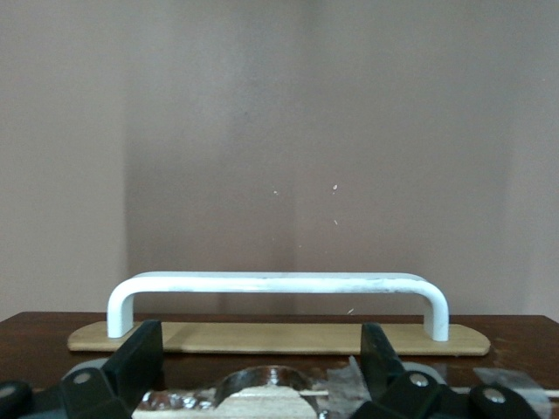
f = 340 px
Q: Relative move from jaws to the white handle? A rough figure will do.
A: Right by 1 cm; up by 2 cm; forward by 3 cm
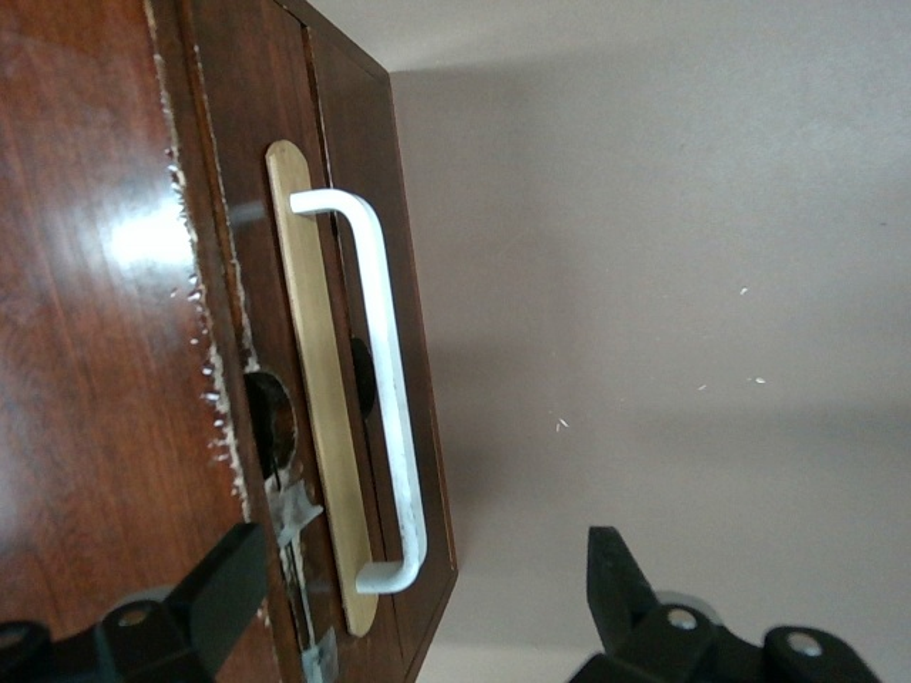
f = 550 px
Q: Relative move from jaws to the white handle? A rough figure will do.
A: Left by 2 cm; down by 4 cm; forward by 6 cm
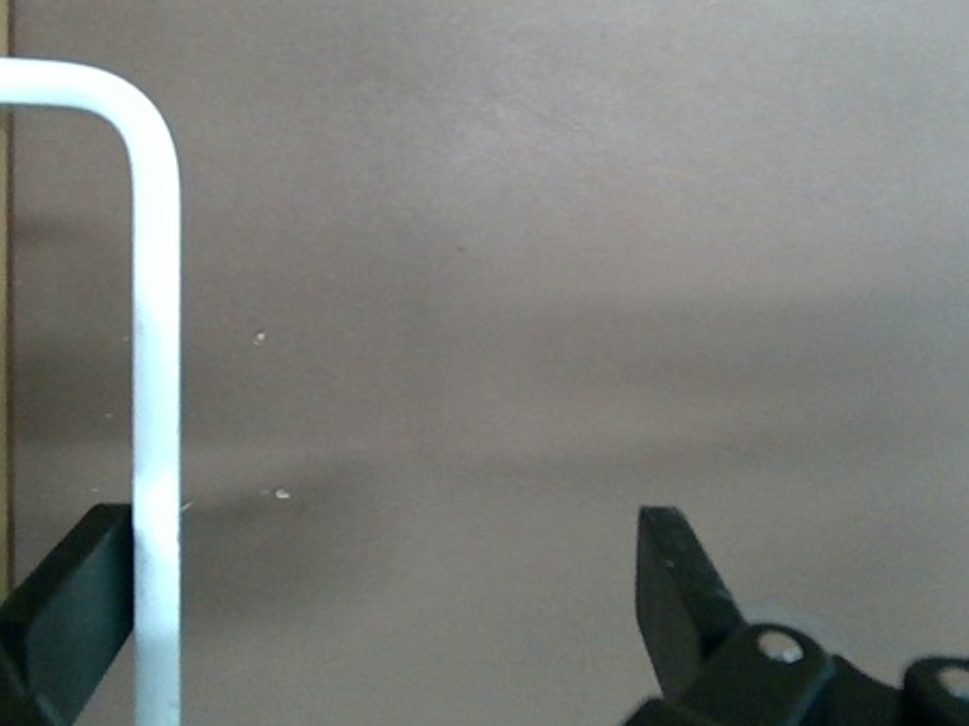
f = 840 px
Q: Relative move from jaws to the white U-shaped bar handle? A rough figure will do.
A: Left by 6 cm; up by 9 cm; back by 2 cm
